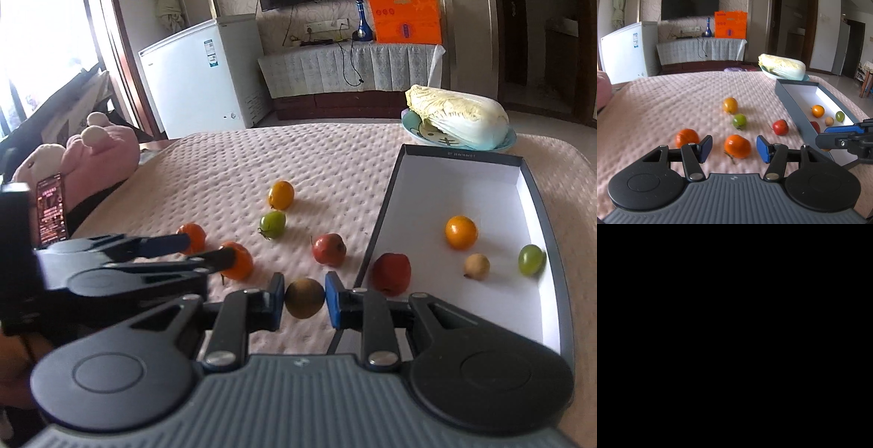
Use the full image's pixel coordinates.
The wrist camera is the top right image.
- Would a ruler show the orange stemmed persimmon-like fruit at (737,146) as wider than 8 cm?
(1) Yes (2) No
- (2) No
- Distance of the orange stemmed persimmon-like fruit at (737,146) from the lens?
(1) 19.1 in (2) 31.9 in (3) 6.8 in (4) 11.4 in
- (3) 6.8 in
